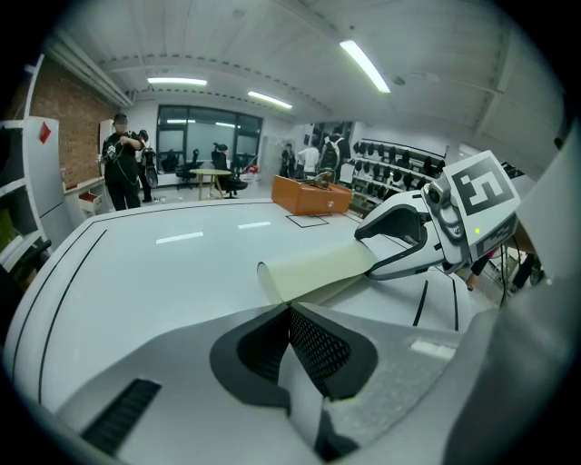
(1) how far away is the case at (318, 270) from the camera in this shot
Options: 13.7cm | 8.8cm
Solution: 13.7cm
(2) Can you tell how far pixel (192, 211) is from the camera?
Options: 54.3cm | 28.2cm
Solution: 28.2cm
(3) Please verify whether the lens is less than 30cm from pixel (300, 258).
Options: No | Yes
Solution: Yes
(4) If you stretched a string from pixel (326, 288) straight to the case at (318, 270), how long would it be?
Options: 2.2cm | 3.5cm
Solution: 2.2cm
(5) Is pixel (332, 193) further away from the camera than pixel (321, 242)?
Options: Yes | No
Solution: Yes
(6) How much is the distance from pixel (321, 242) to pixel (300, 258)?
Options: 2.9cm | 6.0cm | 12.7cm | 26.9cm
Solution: 12.7cm
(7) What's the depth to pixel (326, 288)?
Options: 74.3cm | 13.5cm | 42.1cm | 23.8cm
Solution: 13.5cm
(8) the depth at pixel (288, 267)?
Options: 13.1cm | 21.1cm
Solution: 13.1cm
